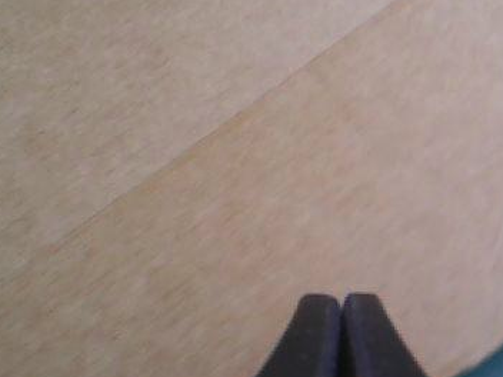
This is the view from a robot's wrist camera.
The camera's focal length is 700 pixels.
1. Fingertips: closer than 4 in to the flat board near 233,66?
Nope
